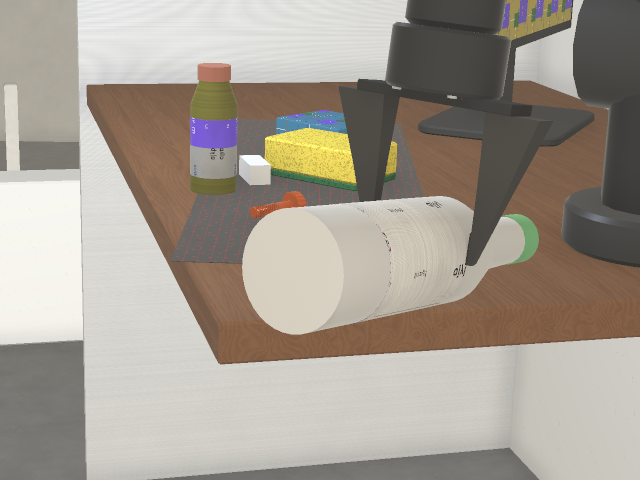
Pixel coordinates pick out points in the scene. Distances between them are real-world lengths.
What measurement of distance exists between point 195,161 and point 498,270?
1.083ft

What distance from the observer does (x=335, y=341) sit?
0.851 metres

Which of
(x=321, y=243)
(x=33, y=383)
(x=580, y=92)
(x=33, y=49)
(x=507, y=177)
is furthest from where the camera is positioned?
(x=33, y=49)

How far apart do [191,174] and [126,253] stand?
2.258ft

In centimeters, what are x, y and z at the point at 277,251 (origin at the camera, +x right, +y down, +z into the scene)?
(-2.0, 0.5, 60.6)

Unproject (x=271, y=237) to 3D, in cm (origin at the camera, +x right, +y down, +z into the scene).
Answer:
(-2.3, -0.1, 60.7)

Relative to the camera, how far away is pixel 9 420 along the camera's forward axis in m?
2.129

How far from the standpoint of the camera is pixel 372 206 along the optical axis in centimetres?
63.7

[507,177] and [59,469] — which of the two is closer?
[507,177]

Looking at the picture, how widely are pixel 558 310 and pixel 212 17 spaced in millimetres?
1004

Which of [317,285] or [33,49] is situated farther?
[33,49]

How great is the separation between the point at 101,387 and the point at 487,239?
129.1 centimetres

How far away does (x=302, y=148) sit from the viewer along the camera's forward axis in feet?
3.986

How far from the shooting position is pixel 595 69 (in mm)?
979

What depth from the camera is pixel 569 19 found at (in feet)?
5.715

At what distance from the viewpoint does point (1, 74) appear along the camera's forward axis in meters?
4.283

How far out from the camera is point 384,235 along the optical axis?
2.028ft
